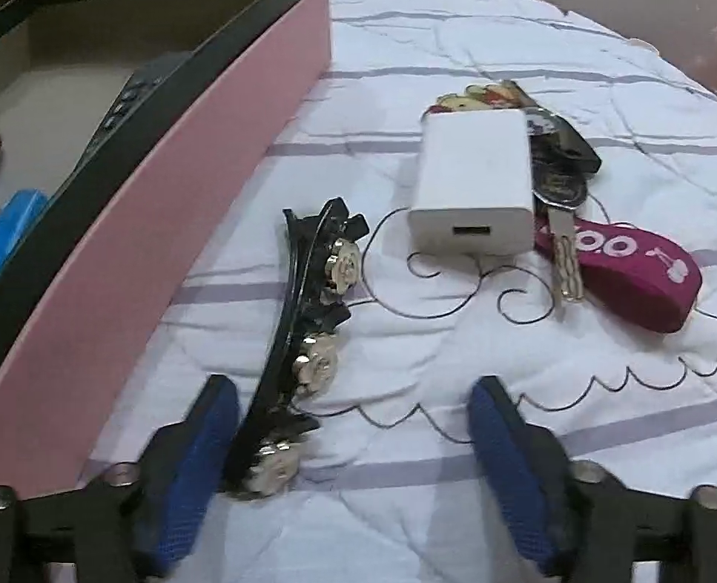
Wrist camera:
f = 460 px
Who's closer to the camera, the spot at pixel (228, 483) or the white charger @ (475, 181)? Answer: the spot at pixel (228, 483)
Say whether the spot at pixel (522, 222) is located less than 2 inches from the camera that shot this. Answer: no
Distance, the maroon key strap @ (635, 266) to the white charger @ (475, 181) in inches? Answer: 2.3 inches
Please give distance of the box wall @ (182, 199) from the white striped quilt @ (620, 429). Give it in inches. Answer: 5.8 inches
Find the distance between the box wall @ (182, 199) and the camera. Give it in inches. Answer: 5.2 inches
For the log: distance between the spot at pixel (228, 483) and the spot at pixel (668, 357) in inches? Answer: 5.3 inches
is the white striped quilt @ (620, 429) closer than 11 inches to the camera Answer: yes
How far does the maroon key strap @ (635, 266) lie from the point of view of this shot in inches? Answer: 4.9 inches
